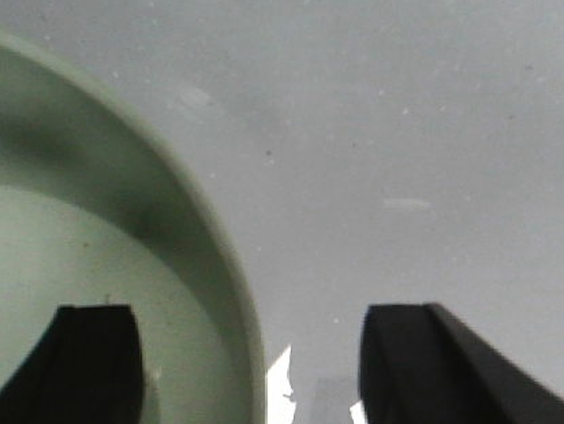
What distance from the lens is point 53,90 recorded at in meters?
0.151

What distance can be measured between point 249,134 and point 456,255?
0.060m

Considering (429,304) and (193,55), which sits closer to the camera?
(429,304)

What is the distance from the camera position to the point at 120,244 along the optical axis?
16.5 centimetres

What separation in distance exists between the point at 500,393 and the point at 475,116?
0.096 metres

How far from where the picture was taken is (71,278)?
0.546 feet

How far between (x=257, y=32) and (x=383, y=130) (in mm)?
40

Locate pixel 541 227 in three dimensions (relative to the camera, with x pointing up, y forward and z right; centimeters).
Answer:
(-0.4, 17.2, 6.4)

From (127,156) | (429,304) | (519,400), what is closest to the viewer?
(519,400)

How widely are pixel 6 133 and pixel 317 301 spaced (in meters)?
0.088

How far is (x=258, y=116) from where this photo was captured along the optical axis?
16.9 cm

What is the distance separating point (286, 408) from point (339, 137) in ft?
0.237

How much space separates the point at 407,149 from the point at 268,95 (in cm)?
3.7

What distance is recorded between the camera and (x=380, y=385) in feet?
0.339

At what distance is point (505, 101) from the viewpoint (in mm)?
168

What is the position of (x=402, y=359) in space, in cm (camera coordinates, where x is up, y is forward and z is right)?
(-2.1, 10.1, 1.7)

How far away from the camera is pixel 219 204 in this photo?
17.2 centimetres

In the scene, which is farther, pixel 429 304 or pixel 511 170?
pixel 511 170

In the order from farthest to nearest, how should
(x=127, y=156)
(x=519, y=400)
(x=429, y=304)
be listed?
(x=127, y=156) → (x=429, y=304) → (x=519, y=400)

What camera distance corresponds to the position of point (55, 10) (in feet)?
0.543

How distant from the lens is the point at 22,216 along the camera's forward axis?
16.4cm

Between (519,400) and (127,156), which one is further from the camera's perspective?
(127,156)

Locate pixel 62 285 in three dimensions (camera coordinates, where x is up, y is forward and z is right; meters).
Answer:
(-0.018, 0.167, -0.055)
